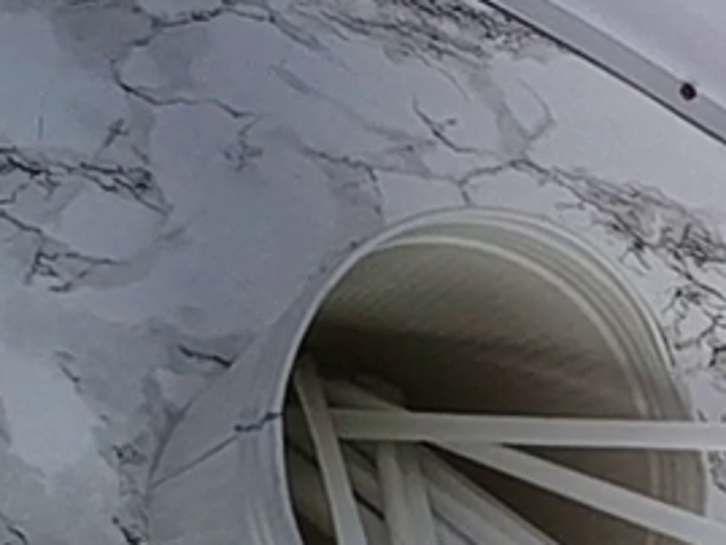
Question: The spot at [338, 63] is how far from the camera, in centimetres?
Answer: 38.0 centimetres

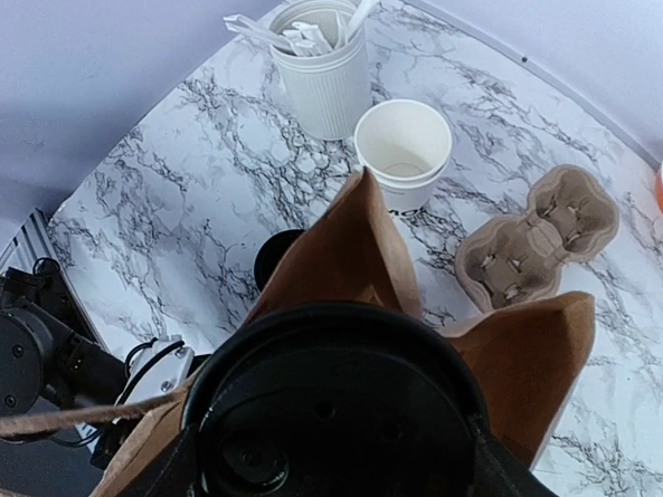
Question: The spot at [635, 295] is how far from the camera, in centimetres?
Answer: 37.0 centimetres

